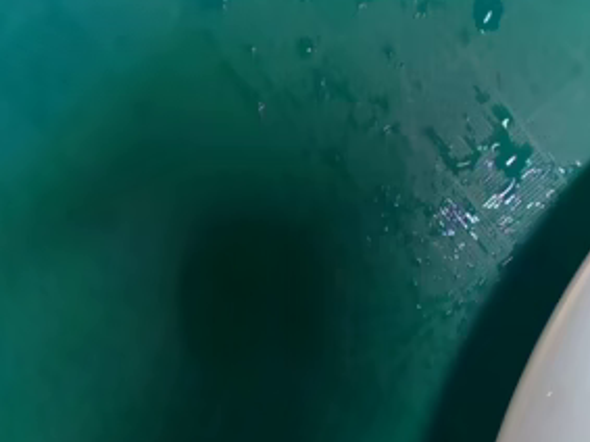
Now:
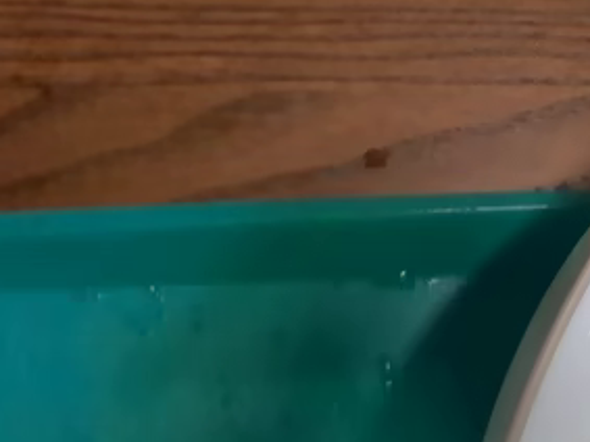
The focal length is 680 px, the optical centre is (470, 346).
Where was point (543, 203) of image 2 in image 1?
out of view
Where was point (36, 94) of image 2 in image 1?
out of view
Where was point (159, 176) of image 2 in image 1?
out of view
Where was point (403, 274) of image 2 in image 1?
out of view
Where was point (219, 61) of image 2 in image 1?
out of view
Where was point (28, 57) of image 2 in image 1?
out of view
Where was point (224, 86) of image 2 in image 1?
out of view
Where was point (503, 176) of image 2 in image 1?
out of view
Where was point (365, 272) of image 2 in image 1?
out of view
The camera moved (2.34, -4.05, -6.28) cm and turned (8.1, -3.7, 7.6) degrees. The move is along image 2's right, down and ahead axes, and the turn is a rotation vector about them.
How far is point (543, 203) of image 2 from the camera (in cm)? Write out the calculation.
In image 1: out of view, so can't triangulate
Estimated depth ≈ 16.7 cm
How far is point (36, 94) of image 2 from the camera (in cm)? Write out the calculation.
In image 1: out of view, so can't triangulate
Estimated depth ≈ 15.7 cm
